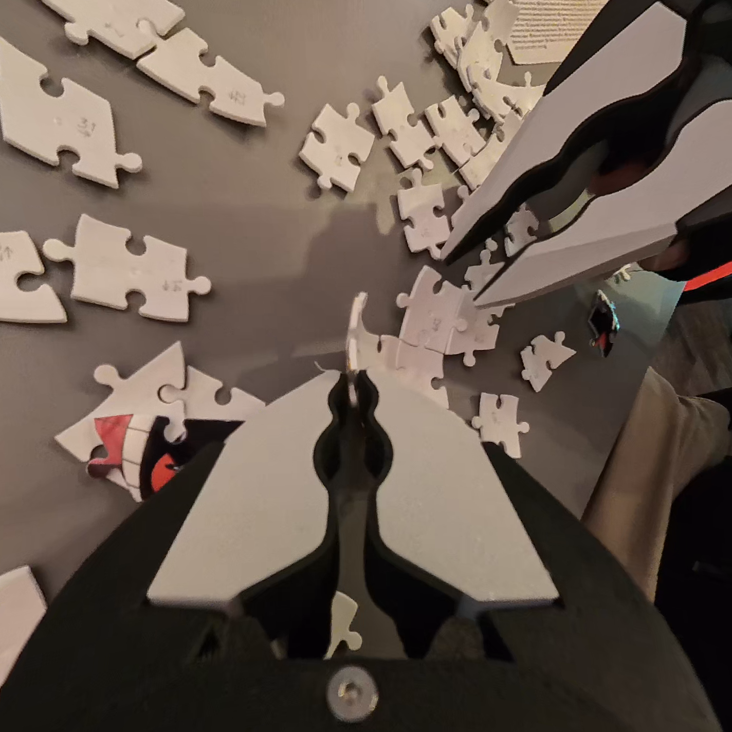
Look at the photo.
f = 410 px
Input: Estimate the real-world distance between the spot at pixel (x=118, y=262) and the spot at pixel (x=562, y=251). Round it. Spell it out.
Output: fourteen centimetres
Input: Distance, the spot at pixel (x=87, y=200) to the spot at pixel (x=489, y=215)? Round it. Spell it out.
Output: thirteen centimetres
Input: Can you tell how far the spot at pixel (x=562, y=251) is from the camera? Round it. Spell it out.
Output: fifteen centimetres
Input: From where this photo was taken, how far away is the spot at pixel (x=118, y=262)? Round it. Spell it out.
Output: twelve centimetres
